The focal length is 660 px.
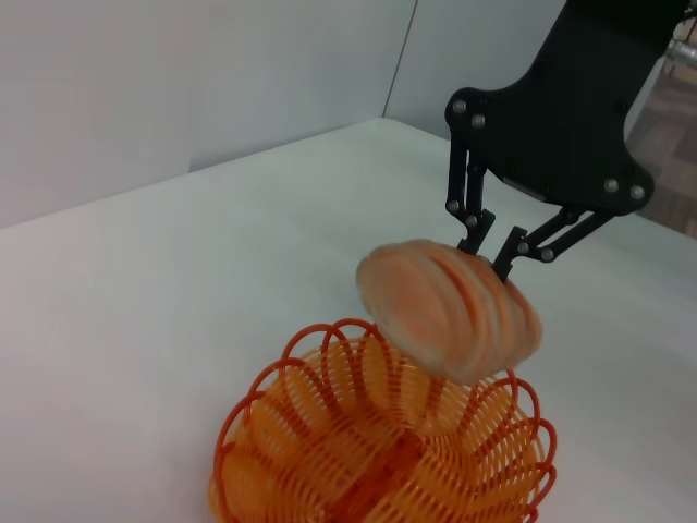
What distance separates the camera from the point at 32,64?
0.403 metres

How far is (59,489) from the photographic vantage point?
0.925 feet

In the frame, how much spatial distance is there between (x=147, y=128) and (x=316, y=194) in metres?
0.164

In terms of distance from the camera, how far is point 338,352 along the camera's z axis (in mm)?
344

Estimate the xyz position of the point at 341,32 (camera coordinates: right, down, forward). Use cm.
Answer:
(0.0, -24.1, 69.0)

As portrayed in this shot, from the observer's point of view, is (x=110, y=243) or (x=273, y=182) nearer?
(x=110, y=243)

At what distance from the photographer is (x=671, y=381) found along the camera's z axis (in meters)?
0.471

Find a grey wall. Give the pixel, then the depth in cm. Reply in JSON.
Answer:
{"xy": [197, 76], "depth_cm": 53.3}

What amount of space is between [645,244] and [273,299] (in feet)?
1.435

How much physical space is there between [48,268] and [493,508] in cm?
29.4

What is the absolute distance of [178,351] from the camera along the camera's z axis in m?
0.376

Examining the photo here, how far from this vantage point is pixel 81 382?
338mm

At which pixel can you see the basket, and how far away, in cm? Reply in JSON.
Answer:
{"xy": [328, 459], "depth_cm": 32.2}

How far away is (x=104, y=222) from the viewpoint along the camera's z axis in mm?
478

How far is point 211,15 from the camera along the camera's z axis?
51.4 cm

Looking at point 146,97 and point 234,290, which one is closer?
point 234,290

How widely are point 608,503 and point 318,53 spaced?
1.619 ft

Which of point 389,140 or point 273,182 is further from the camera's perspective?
point 389,140

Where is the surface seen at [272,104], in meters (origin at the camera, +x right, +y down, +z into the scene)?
(-0.066, -0.155, 0.642)
